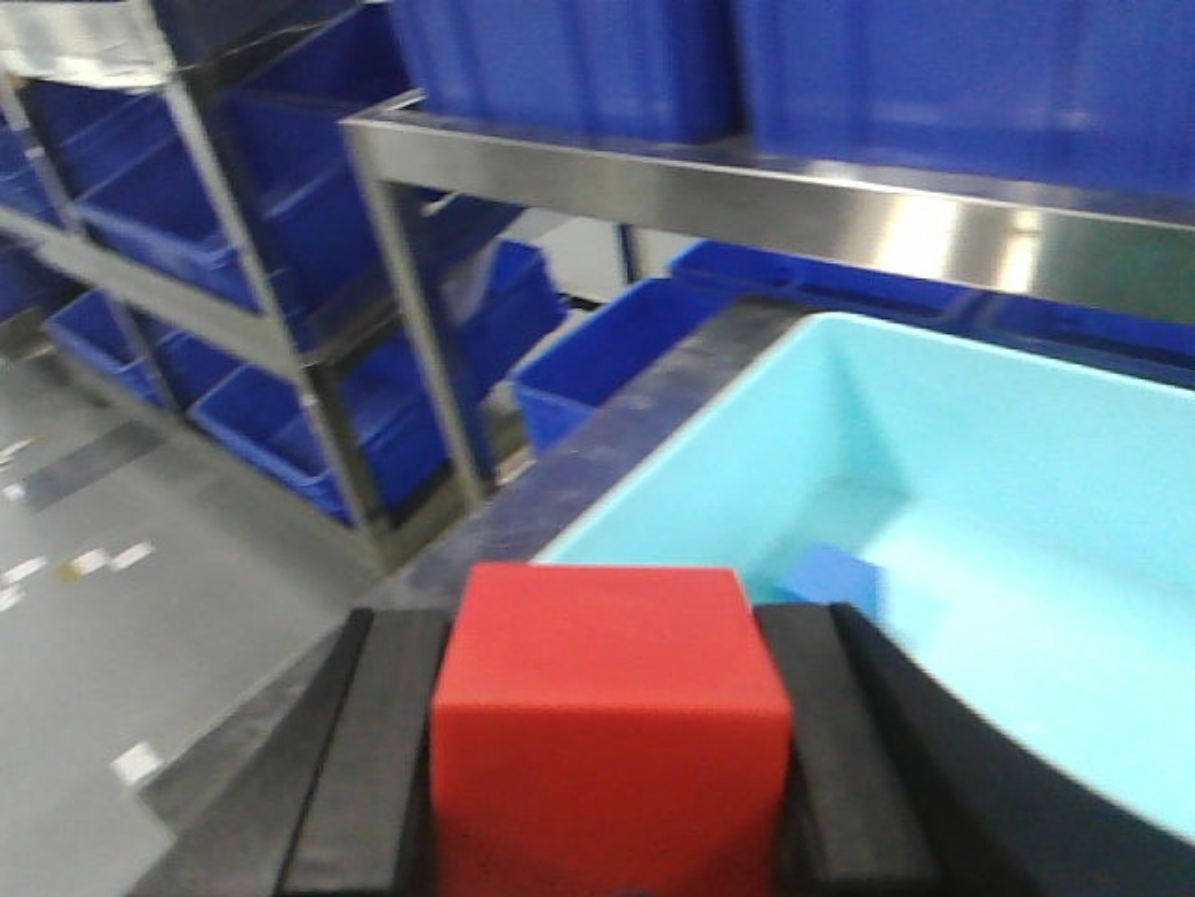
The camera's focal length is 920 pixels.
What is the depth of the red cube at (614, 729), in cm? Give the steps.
Real size ≈ 3.3 cm
Opposite edges: (430, 729), (792, 729)
Size in the image = 792 − 430 = 362 px
Depth = focal length × real size ÷ size in the image = 920 × 3.3 ÷ 362 = 8.4 cm
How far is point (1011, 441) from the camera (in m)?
0.422
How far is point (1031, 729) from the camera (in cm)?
36.4
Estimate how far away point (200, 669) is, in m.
1.461
